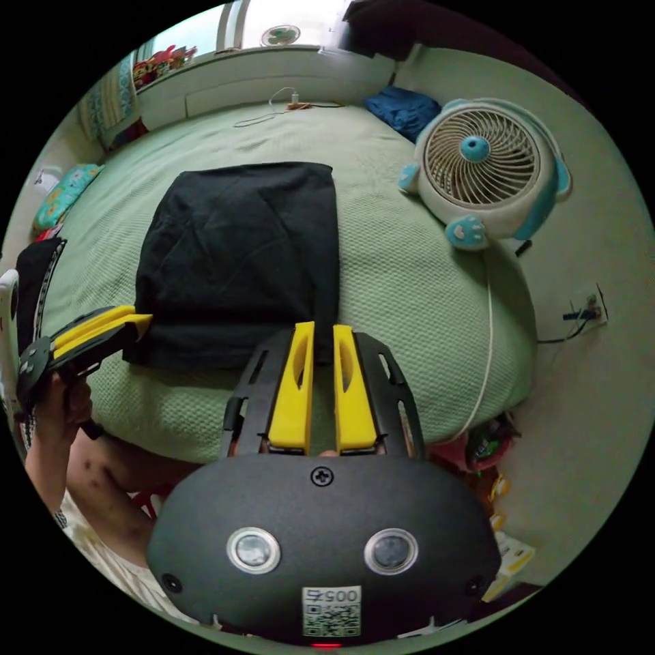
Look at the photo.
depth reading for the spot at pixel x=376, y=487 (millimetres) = 41
